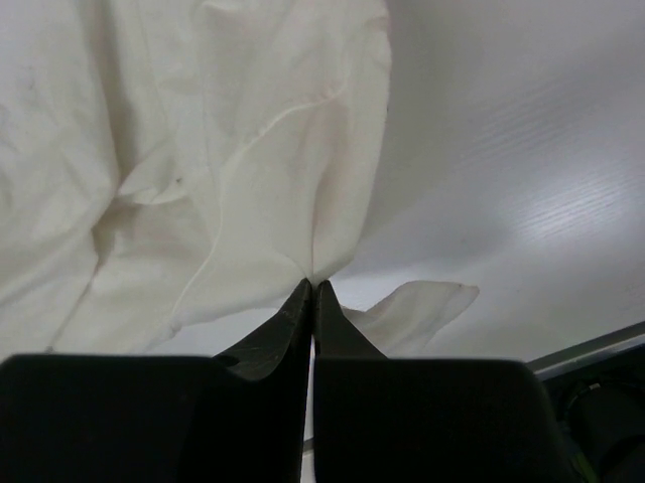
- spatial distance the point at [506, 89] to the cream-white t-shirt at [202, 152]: 22 cm
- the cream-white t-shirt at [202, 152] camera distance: 29 cm
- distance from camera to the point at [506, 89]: 27 cm
